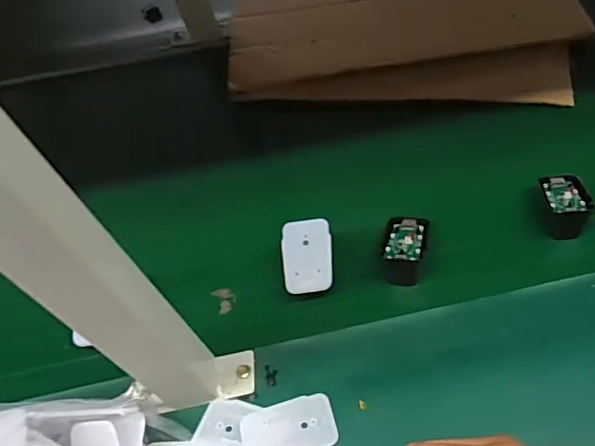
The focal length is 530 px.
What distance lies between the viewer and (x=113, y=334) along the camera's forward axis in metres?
0.354

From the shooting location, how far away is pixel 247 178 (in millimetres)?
1075

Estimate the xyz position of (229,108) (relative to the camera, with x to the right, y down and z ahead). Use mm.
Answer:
(-114, -213, 1038)

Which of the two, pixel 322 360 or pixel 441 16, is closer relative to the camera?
pixel 322 360

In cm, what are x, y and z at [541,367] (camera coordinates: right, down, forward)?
(19.7, 11.7, 39.0)

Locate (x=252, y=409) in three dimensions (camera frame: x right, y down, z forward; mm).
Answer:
(-32, 149, 427)

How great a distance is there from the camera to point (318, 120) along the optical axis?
0.943 meters

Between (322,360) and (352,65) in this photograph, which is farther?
(352,65)

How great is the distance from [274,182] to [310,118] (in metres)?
0.159

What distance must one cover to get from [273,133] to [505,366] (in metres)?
0.708

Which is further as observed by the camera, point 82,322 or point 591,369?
point 591,369

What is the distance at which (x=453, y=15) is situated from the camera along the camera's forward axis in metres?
0.713

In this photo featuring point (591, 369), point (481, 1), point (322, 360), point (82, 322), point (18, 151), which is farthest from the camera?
point (481, 1)

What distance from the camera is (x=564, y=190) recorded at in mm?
475

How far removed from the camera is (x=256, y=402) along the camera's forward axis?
0.434m

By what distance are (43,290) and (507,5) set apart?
25.58 inches

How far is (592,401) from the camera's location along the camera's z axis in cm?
36.3

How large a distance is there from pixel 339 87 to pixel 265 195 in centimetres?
35.6

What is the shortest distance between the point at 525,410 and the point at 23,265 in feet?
1.144

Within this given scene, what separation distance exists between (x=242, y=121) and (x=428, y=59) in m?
0.420

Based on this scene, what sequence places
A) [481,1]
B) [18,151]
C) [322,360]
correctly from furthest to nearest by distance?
[481,1], [322,360], [18,151]

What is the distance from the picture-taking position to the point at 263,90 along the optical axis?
0.749 m

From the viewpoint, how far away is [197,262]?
1.083 meters
